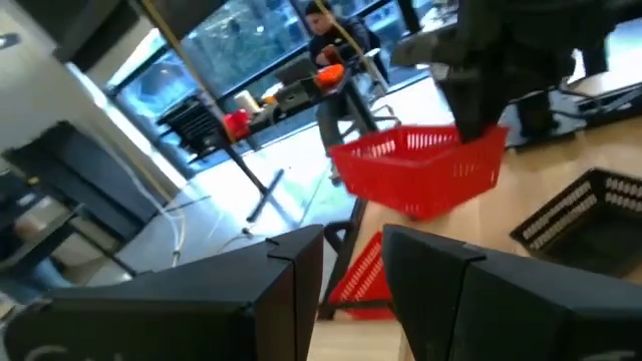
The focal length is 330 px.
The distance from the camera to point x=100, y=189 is 313.4cm.
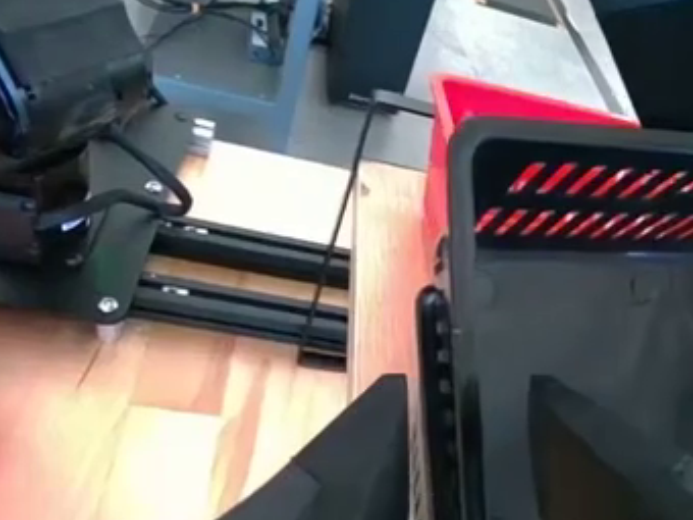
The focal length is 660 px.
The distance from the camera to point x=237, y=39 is 174.9cm.
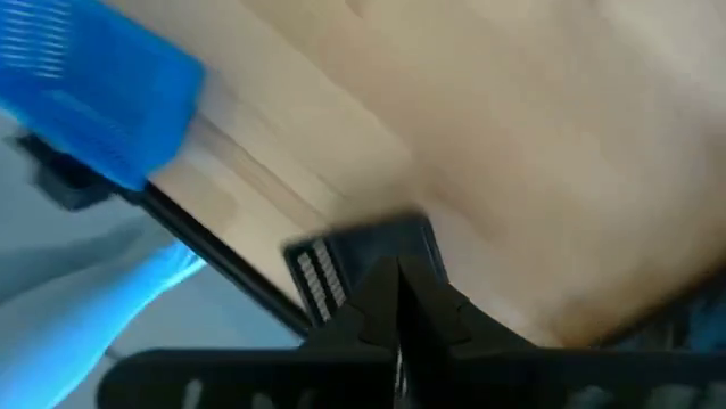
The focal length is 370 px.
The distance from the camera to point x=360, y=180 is 29.8cm.
